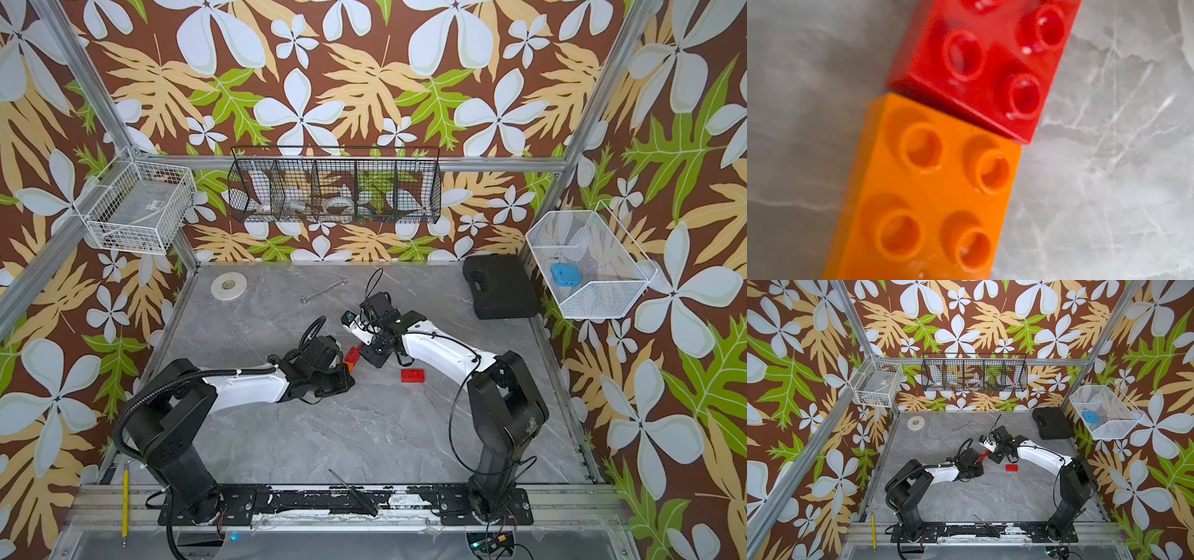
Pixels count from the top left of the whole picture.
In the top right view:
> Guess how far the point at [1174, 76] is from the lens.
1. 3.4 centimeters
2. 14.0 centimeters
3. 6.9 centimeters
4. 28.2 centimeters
2.
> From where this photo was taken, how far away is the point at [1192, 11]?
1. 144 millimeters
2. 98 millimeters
1.
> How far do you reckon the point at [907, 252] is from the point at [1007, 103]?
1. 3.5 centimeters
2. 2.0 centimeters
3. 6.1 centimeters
1.
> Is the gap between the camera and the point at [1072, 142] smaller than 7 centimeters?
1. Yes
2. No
2.
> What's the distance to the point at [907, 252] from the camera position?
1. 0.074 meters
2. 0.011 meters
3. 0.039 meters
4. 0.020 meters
1.
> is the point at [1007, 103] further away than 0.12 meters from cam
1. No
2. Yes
1.
